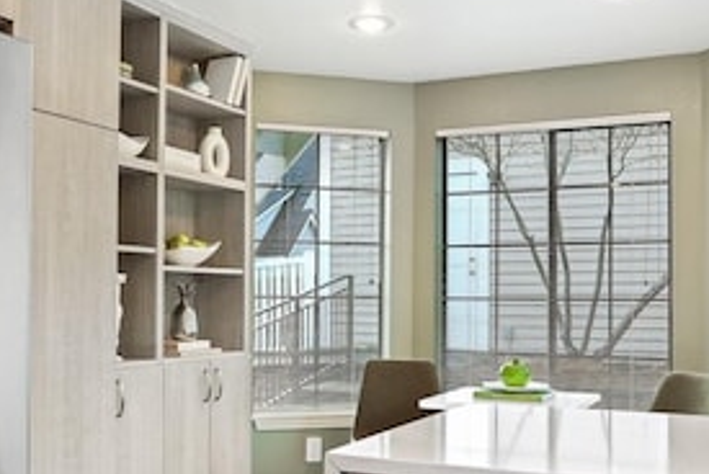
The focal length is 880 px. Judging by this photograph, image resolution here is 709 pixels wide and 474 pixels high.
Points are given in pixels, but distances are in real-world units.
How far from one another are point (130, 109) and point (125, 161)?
0.37 metres

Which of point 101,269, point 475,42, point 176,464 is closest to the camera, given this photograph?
point 101,269

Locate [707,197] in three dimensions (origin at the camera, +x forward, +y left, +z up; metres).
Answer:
(4.50, -1.80, 0.19)

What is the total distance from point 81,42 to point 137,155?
0.75 m

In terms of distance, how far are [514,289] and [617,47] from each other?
4.62 feet

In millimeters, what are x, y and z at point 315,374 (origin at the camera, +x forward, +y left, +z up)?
(4949, 221, -794)

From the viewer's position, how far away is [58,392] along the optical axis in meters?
2.65

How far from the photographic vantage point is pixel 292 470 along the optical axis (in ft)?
15.5

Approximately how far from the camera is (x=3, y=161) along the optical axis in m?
2.12

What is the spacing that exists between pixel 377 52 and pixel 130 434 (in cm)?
235

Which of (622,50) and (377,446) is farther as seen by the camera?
(622,50)

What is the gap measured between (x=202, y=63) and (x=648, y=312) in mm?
2649

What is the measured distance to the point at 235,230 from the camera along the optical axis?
168 inches

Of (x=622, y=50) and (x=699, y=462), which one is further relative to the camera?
(x=622, y=50)

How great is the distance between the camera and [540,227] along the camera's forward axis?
499cm

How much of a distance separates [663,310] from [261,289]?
2168 millimetres

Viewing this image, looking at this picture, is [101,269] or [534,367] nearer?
[101,269]

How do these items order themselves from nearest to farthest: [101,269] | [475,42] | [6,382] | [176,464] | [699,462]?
[699,462], [6,382], [101,269], [176,464], [475,42]

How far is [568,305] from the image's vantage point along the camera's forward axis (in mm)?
4884

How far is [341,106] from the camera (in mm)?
5125

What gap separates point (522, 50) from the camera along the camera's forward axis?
180 inches

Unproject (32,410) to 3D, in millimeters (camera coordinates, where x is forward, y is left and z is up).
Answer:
(2542, 952, -517)

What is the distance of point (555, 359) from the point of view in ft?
16.0
